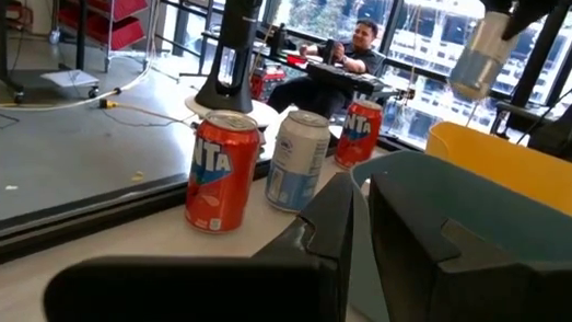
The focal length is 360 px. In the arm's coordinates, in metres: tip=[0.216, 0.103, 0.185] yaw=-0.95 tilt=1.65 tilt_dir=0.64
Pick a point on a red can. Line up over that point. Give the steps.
Red can: pixel (226, 145)
Where the gripper would land: below the picture
Offset right in the picture ≈ -0.086 m
Offset up in the picture ≈ 0.232 m
Picture right, in the arm's axes = (cos(yaw), sin(yaw)) = (cos(-0.95), sin(-0.95)) = (0.582, -0.813)
Picture up, in the arm's axes = (-sin(yaw), cos(yaw)) = (0.813, 0.582)
Move = offset right · picture right + offset up · picture up = -0.086 · (0.582, -0.813) + 0.232 · (0.813, 0.582) = (0.139, 0.205) m
Target = tip + move = (0.216, 0.103) + (0.139, 0.205) = (0.355, 0.308) m
Length of the move = √(0.139² + 0.205²) = 0.248 m
Lined up to begin with (within 0.02 m)? 0.248 ≥ 0.02, so no
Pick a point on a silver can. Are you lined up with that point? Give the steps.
Silver can: pixel (304, 134)
Where the gripper would land: below the picture
Offset right in the picture ≈ -0.012 m
Offset up in the picture ≈ 0.311 m
Picture right, in the arm's axes = (cos(yaw), sin(yaw)) = (cos(-0.95), sin(-0.95)) = (0.582, -0.813)
Picture up, in the arm's axes = (-sin(yaw), cos(yaw)) = (0.813, 0.582)
Move = offset right · picture right + offset up · picture up = -0.012 · (0.582, -0.813) + 0.311 · (0.813, 0.582) = (0.246, 0.191) m
Target = tip + move = (0.216, 0.103) + (0.246, 0.191) = (0.462, 0.294) m
Length of the move = √(0.246² + 0.191²) = 0.311 m
Lined up (within 0.02 m)? 0.311 ≥ 0.02, so no
